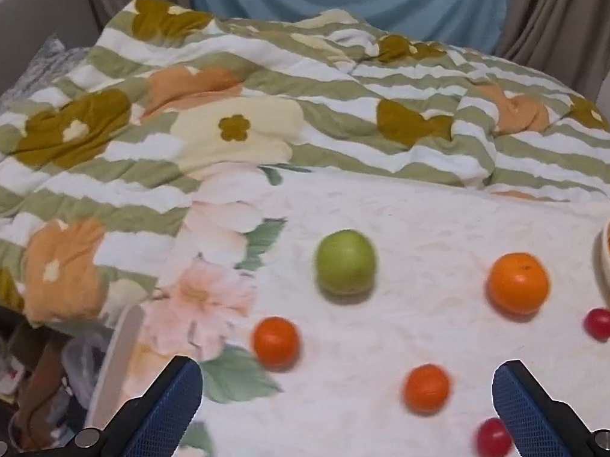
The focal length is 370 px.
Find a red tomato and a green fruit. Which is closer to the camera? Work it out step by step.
Red tomato: at (493, 442), depth ≈ 22.9 cm
Green fruit: at (346, 263), depth ≈ 28.6 cm
Compare the depths: 22.9 < 28.6
Closer: red tomato
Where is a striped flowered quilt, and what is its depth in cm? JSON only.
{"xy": [59, 211], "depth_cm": 57.6}
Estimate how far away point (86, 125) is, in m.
0.69
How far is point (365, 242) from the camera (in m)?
0.30
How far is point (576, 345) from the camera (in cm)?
30.3
